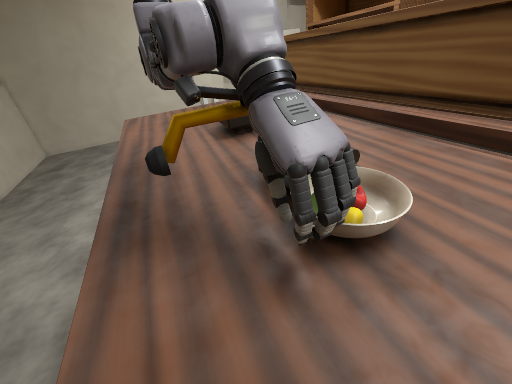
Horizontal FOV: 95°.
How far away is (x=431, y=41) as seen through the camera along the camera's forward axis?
0.95m

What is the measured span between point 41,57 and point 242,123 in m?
4.34

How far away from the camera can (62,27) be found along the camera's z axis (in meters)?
3.31

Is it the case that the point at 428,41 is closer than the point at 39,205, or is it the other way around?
the point at 428,41

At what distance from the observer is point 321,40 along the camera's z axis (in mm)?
1497

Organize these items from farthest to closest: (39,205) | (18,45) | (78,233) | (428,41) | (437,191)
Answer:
(18,45) > (39,205) > (78,233) > (428,41) > (437,191)

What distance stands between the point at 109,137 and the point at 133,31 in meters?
1.73

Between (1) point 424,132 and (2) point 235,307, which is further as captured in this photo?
(1) point 424,132

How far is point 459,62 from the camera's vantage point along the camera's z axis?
891mm

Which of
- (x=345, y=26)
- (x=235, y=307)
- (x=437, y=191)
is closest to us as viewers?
(x=235, y=307)

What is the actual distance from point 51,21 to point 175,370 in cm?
479.7

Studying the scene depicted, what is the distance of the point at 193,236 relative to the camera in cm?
34.1

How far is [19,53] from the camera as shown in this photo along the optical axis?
10.649 feet

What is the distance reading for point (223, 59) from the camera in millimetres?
254

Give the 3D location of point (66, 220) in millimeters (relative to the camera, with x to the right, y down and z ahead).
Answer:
(-1648, 248, 2050)

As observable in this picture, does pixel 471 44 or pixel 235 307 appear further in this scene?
pixel 471 44

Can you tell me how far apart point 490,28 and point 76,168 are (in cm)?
401.0

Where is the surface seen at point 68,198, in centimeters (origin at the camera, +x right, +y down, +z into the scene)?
(-192.4, 6.7, 241.9)

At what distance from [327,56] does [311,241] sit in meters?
1.55

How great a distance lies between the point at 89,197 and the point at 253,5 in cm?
274.0

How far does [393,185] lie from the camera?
12.85 inches

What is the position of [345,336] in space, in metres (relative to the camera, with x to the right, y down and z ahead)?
(0.077, 0.124, 0.202)

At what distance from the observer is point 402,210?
286mm
